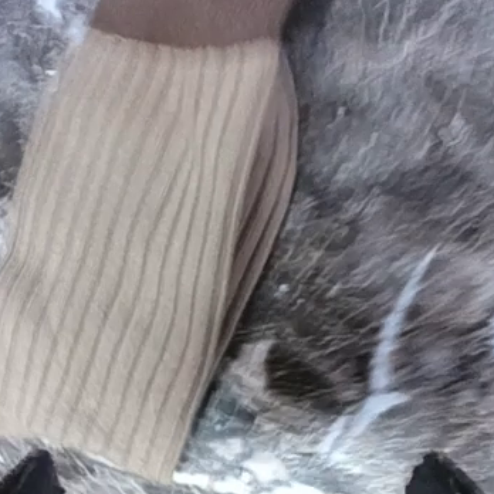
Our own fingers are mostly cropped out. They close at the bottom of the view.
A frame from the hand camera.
Laterally, the bare marble lies away from the gripper tips by 2.8 inches right.
The tan ribbed sock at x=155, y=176 lies roughly 3.5 inches from the fingertips.
The distance from the camera to the bare marble comes out to 5.1 inches.
